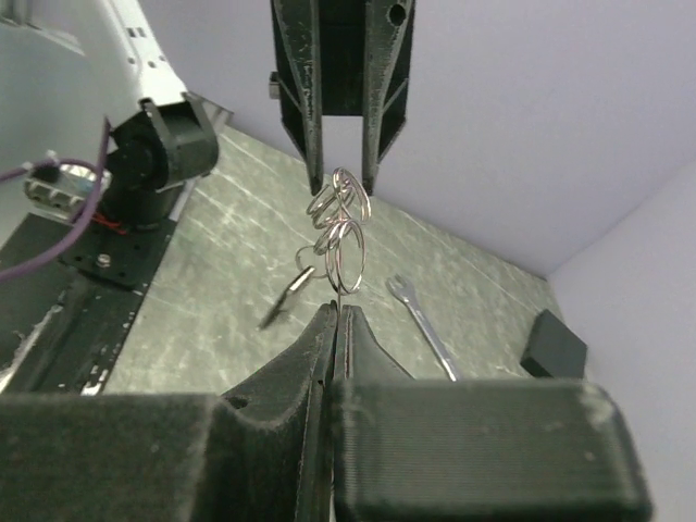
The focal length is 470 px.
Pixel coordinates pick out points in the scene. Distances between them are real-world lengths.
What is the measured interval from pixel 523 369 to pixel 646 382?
0.632ft

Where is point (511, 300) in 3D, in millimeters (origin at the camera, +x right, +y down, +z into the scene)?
(294, 71, 839)

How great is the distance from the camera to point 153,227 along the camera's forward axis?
0.51 m

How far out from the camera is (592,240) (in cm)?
92.1

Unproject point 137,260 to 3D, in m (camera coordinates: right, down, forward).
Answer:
(-0.214, -0.001, 0.485)

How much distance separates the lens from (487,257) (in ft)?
2.93

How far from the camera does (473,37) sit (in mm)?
655

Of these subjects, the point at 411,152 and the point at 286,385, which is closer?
the point at 286,385

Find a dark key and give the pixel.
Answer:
(285, 296)

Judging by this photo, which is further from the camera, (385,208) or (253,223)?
(385,208)

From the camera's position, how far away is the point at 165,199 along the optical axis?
496 mm

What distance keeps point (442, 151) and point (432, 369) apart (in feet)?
1.21

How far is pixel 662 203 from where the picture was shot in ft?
2.66

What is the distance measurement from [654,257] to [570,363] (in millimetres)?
240

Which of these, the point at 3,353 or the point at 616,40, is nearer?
the point at 3,353

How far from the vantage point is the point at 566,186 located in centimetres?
83.2

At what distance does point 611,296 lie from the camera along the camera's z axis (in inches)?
32.78

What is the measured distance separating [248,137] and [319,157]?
57.3 centimetres
